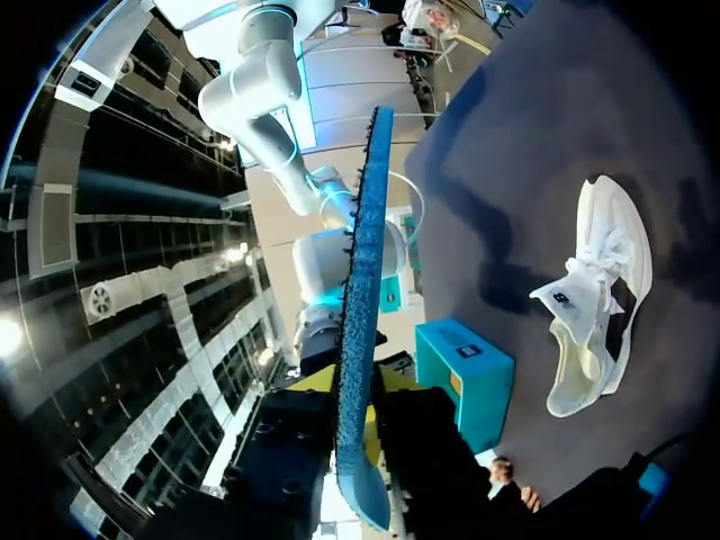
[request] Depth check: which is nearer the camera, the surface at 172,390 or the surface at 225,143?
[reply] The surface at 172,390.
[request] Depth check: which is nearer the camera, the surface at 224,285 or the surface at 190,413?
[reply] The surface at 190,413.
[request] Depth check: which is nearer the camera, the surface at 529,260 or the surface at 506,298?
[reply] The surface at 529,260.
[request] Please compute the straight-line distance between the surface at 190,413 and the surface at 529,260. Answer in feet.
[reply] 20.2 ft.
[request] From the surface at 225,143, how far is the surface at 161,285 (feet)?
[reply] 15.4 ft.
